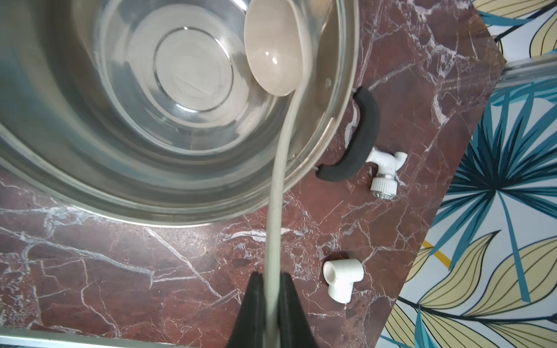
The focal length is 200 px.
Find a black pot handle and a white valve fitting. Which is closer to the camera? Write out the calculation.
Black pot handle: pixel (337, 172), depth ~ 17.4 cm
White valve fitting: pixel (343, 272), depth ~ 32.0 cm
Depths: 17.4 < 32.0
Closer: black pot handle
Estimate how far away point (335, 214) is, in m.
0.338
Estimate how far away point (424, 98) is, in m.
0.367
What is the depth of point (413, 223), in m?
0.413
